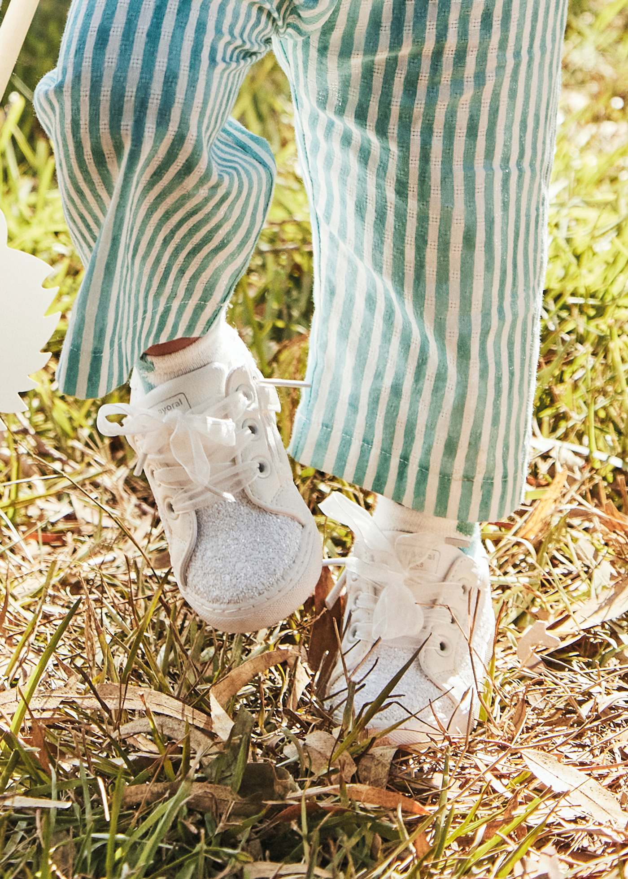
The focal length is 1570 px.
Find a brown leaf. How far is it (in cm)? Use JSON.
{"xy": [194, 801], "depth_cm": 67.6}
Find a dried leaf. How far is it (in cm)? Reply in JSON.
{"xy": [368, 796], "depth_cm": 68.5}
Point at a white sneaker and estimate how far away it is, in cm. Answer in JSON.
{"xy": [224, 492], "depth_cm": 76.0}
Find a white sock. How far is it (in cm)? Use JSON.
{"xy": [192, 356], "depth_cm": 76.2}
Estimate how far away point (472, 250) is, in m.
0.72
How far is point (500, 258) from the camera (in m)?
0.73
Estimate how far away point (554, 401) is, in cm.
101.6
